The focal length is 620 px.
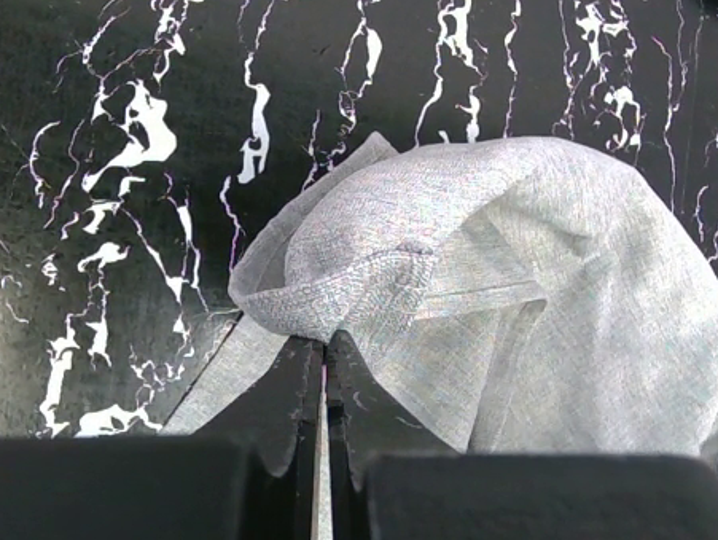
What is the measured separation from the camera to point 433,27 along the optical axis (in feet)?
1.168

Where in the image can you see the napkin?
[526,282]

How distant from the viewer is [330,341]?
0.130 metres

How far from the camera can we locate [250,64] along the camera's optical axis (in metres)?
0.313

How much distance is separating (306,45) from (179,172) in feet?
0.319

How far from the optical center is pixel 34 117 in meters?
0.273

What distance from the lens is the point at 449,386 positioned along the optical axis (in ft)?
0.919

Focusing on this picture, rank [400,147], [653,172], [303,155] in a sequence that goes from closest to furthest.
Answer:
[303,155] < [400,147] < [653,172]

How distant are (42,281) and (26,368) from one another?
0.040 m

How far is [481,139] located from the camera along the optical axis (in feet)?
1.206

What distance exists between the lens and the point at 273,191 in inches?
12.49

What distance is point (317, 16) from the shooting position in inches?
12.91

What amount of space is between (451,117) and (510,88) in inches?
1.84

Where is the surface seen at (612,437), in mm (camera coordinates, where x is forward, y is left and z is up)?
(248, -99, -66)

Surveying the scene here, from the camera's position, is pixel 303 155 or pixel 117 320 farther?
pixel 303 155

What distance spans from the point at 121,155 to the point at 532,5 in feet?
0.867

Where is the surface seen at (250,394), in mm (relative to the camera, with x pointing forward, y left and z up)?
(99, 17, -20)

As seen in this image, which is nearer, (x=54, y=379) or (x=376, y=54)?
(x=54, y=379)
